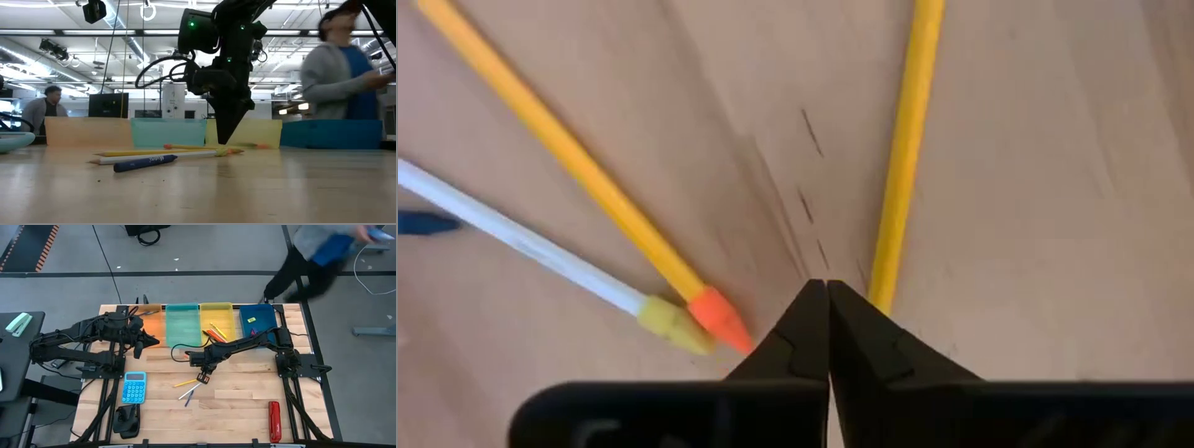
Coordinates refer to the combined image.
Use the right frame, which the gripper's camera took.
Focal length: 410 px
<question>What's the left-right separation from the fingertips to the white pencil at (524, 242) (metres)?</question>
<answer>Left: 0.095 metres.</answer>
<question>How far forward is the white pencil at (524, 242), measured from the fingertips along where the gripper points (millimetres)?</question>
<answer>Approximately 19 millimetres.</answer>
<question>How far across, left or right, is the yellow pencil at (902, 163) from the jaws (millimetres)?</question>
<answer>Right: 20 millimetres.</answer>
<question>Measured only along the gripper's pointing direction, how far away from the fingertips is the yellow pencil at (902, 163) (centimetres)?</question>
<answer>Approximately 1.7 centimetres.</answer>
